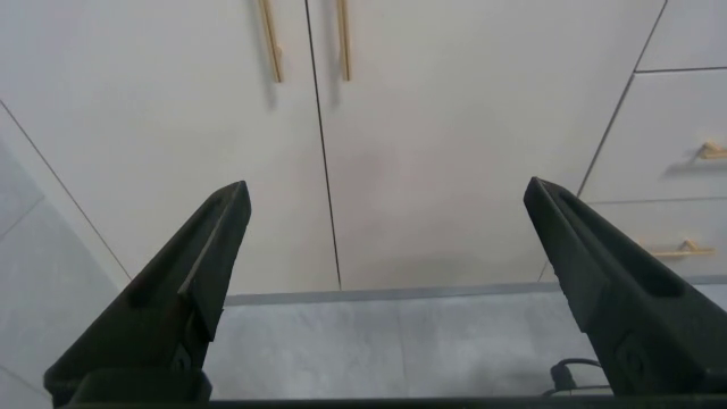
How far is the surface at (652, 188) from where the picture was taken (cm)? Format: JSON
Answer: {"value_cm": 58.1}
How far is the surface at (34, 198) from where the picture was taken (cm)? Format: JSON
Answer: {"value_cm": 54.7}
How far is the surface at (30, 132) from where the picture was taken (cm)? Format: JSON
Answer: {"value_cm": 48.7}
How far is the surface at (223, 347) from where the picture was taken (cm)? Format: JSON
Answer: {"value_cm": 77.9}
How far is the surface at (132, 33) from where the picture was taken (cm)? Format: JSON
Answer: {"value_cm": 40.5}
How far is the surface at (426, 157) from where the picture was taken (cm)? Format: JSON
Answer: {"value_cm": 52.7}
